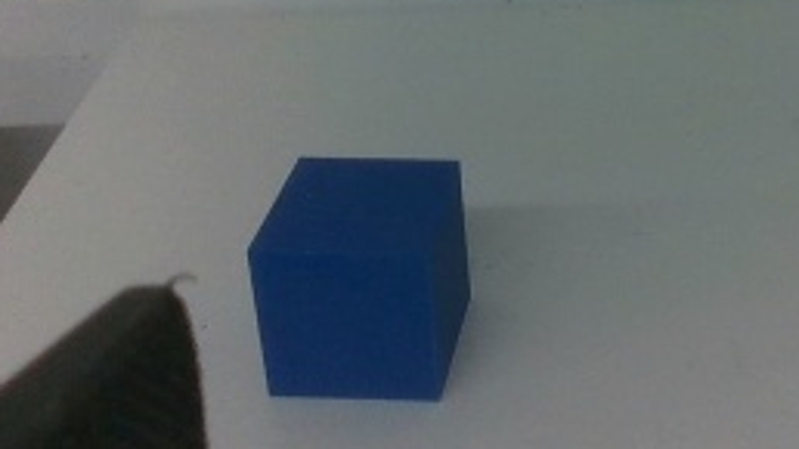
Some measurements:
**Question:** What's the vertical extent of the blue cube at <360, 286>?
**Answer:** 2.1 inches

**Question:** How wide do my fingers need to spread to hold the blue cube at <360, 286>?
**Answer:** 2.5 inches

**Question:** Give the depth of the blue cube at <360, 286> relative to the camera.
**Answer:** 15.2 inches

